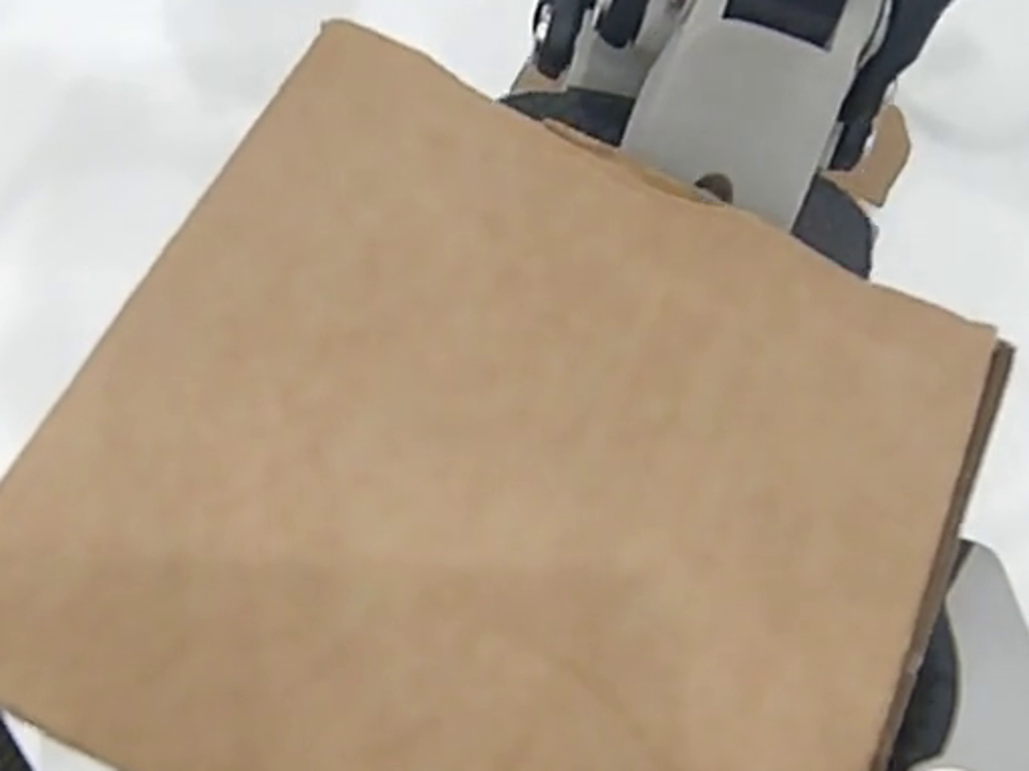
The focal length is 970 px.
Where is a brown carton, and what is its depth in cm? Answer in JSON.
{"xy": [484, 524], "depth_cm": 8.9}
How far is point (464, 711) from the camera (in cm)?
8.3
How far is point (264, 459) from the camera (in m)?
0.090
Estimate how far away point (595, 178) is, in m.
0.103
